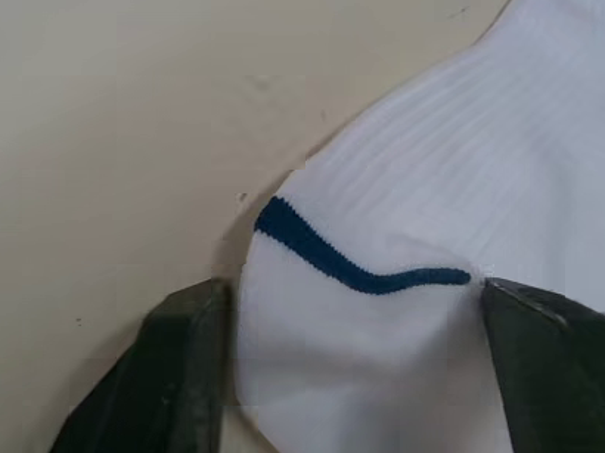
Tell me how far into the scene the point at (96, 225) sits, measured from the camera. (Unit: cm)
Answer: Looks like 10.0 cm.
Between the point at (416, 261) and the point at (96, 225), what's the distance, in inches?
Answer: 2.2 in or so.
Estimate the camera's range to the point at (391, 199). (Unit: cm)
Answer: That's 10.9 cm.
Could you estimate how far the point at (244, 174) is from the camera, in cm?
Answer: About 11.1 cm.
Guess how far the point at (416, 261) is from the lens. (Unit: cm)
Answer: 10.3 cm.
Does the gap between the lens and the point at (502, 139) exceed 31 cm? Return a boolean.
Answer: False
